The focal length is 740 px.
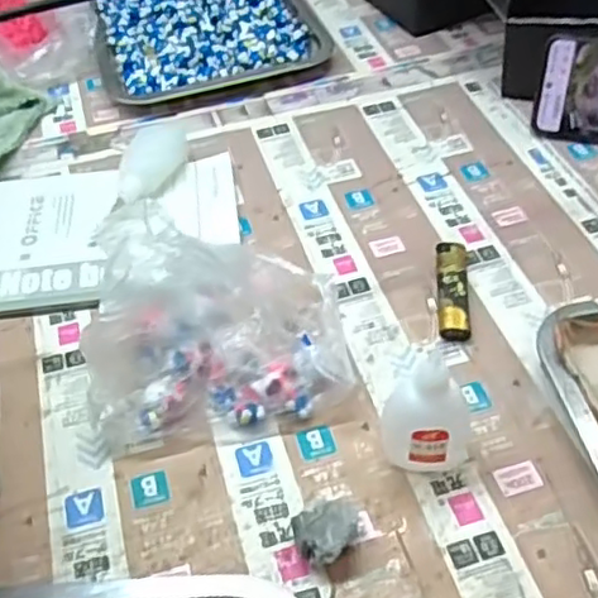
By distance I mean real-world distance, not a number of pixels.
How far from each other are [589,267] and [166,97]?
37.5 cm

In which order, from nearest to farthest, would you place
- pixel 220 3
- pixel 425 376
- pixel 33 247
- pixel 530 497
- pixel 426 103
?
pixel 425 376 → pixel 530 497 → pixel 33 247 → pixel 426 103 → pixel 220 3

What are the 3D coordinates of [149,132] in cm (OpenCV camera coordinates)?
(-11.6, -13.0, 57.5)

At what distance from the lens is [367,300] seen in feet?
1.611

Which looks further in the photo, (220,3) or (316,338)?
(220,3)

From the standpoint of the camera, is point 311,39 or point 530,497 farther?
point 311,39

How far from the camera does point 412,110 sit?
2.060 ft

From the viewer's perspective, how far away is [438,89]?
2.119ft

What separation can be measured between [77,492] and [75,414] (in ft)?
0.173

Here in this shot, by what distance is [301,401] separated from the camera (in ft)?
1.399

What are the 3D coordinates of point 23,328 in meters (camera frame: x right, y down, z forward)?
(-0.181, 0.019, 0.484)

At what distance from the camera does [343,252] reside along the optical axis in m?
0.522

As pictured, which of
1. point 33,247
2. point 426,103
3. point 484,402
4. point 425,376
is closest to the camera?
point 425,376

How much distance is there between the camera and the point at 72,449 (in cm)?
42.3

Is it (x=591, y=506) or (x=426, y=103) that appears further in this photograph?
(x=426, y=103)

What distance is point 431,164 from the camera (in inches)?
22.86

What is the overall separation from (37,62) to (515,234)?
1.458 feet

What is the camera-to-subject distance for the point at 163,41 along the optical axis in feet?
2.278

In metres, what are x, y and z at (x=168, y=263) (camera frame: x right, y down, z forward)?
(-0.071, -0.019, 0.403)

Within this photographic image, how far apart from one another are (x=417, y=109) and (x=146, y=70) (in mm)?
245

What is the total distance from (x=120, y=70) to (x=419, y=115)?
275 millimetres

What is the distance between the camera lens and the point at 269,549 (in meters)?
0.379

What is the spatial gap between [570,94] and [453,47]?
0.149m
